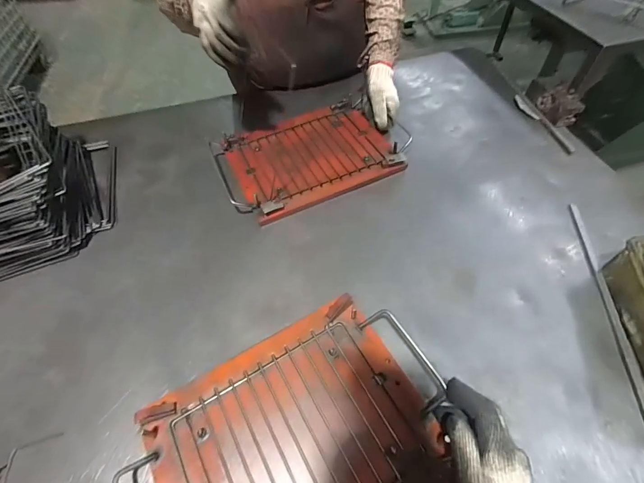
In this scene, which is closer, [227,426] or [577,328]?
[227,426]

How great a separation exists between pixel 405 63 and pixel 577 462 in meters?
0.855

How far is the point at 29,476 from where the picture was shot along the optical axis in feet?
1.331

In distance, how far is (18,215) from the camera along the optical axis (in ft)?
1.695

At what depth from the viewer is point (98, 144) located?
72.9cm

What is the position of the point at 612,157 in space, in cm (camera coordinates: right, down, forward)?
(140.6, -40.8, 166.0)

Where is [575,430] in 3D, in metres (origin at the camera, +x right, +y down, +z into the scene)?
(0.300, 0.224, 0.406)

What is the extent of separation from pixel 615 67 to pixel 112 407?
2154 mm

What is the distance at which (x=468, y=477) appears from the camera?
33.4 cm

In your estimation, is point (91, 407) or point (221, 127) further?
point (221, 127)

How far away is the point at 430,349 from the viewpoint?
1.545 feet

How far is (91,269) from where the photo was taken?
0.558 m

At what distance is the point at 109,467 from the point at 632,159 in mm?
2167

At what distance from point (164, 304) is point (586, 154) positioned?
2.609ft

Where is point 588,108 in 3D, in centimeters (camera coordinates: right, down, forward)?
(131.4, -65.5, 169.0)

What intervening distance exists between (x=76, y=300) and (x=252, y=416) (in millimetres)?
334

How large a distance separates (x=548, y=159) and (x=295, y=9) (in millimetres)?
571

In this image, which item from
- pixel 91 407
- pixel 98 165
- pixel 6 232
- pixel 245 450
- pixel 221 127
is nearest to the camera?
pixel 245 450

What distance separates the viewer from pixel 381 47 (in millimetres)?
675

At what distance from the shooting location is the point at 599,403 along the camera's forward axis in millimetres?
421

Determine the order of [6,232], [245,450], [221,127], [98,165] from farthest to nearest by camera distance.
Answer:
[221,127] → [98,165] → [6,232] → [245,450]

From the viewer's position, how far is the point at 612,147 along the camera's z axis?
164.4 centimetres

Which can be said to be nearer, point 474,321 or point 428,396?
point 428,396
